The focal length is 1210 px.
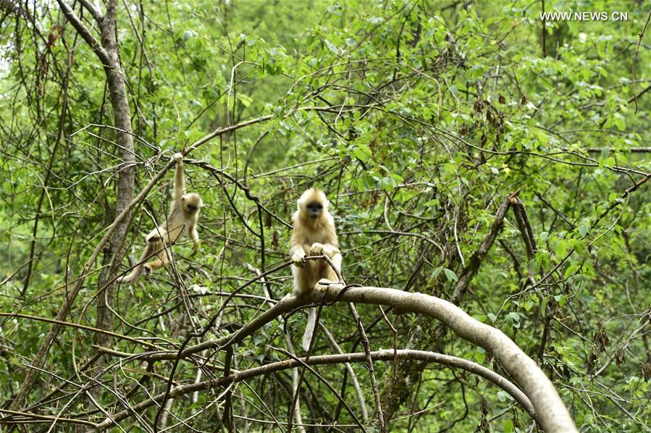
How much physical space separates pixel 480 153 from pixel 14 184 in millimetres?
5004

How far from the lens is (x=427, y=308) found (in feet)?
14.9

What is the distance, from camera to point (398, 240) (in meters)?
13.6

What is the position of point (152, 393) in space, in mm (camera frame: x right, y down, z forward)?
(-1552, 1588, 10875)

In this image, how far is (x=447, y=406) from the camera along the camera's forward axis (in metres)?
18.6

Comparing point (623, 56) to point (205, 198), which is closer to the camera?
point (205, 198)

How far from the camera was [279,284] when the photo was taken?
12.2 meters

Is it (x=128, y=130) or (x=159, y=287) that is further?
(x=159, y=287)

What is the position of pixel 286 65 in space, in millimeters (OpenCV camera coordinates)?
(-375, -1447, 11625)

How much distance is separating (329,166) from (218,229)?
7.08 feet

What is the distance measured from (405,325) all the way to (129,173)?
4359mm

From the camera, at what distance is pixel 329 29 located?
57.7 feet

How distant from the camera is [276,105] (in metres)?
10.8

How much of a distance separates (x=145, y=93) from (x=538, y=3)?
5.08 meters

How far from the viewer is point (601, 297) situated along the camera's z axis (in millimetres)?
13156

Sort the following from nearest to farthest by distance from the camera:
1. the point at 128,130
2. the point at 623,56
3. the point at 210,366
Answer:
the point at 210,366 → the point at 128,130 → the point at 623,56

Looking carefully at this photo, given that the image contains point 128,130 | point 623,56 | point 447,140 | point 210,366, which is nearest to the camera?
point 210,366

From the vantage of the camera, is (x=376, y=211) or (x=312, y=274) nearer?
(x=312, y=274)

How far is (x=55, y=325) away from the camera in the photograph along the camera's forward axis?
823cm

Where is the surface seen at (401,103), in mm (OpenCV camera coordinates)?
(712, -1054, 11352)

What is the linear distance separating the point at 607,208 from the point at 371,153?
294 cm

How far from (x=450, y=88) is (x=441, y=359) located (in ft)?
18.3

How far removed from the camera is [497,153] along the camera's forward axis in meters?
10.5
